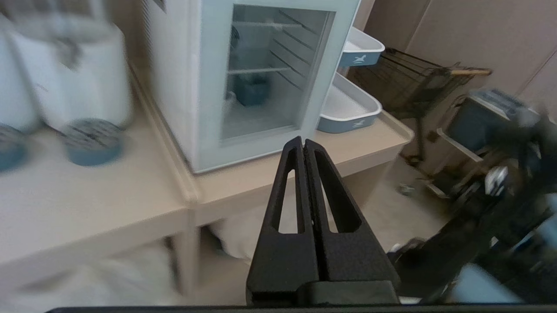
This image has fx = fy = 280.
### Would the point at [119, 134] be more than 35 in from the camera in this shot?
No

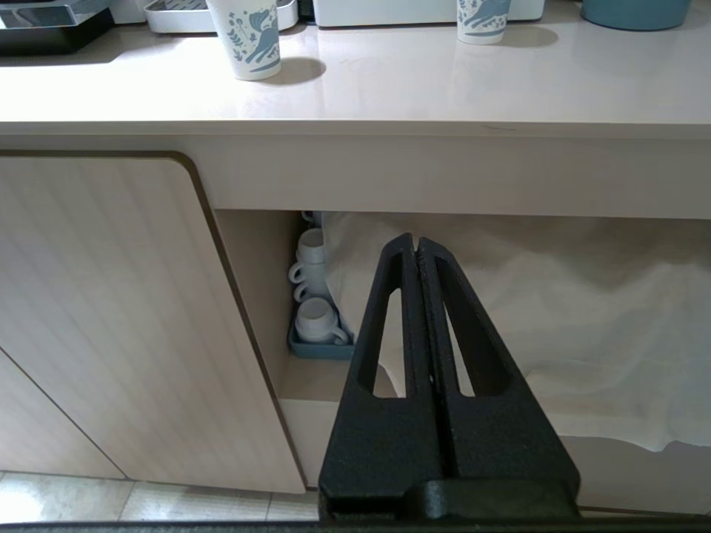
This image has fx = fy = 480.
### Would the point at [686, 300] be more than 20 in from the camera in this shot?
Yes

